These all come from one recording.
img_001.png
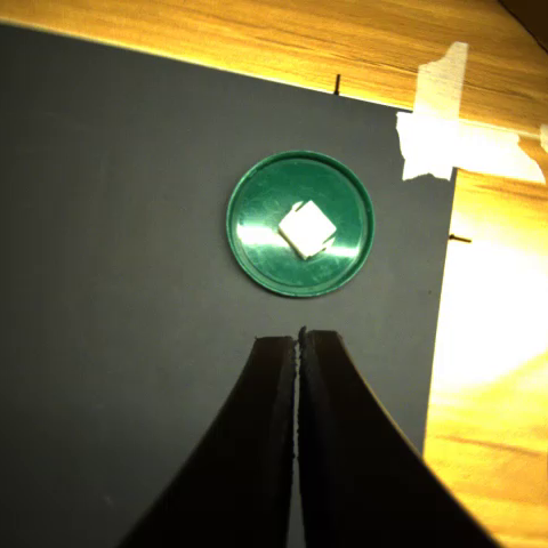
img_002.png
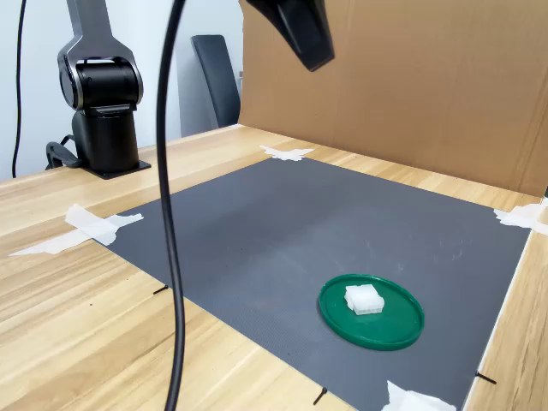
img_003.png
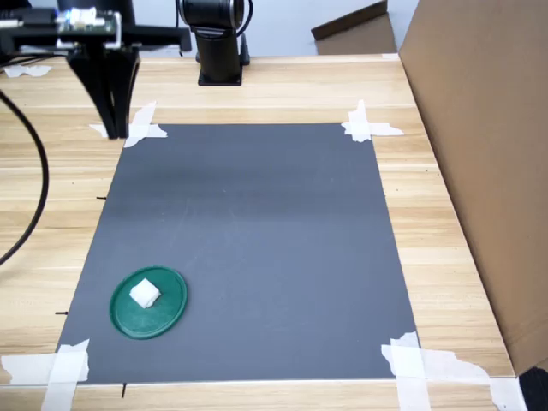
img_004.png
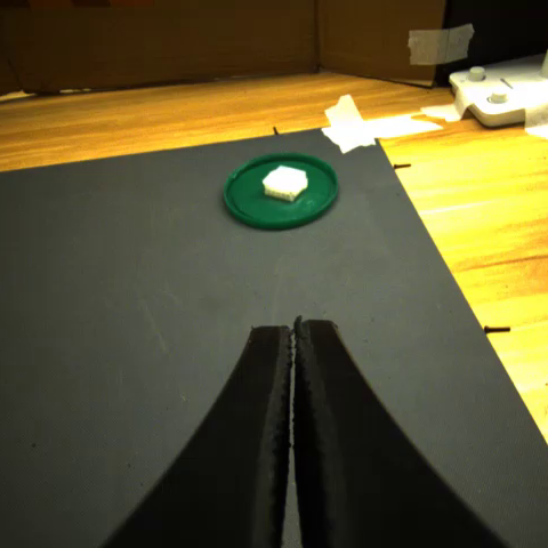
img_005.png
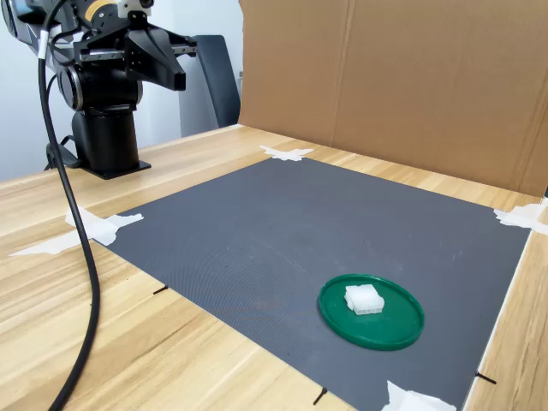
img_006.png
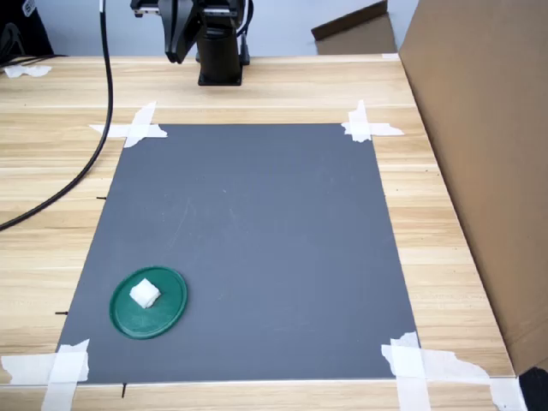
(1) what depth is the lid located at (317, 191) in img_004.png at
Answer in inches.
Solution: 16.6 inches
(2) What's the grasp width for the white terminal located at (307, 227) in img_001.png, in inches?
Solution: 0.8 inches
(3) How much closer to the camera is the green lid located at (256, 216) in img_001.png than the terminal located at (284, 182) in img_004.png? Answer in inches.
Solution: 4.1 inches
